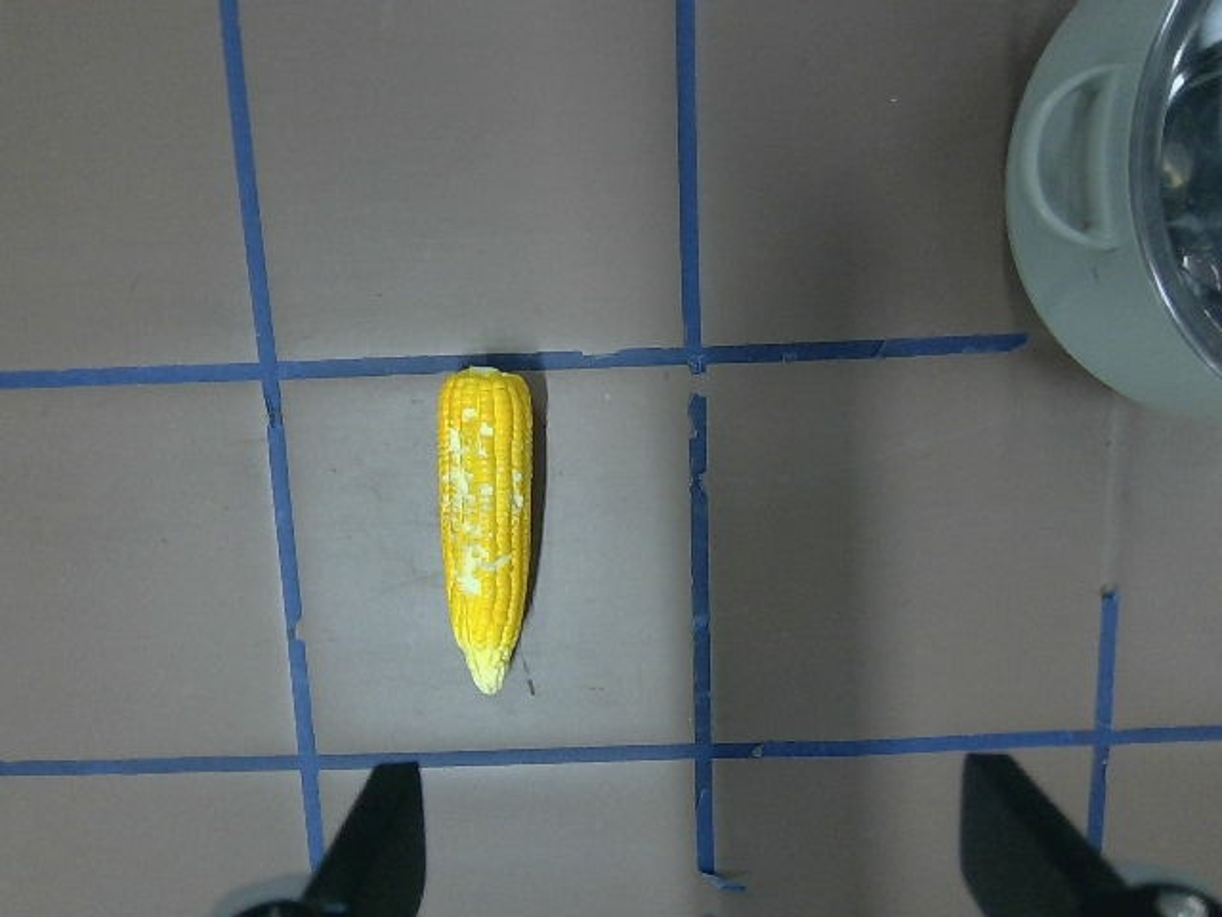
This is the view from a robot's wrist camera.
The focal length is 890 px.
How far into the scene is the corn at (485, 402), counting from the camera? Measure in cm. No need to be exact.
The depth is 45 centimeters.
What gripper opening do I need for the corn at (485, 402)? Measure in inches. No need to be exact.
Maybe 2 inches.
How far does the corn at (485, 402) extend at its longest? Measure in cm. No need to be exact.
Best guess, 18 centimeters.
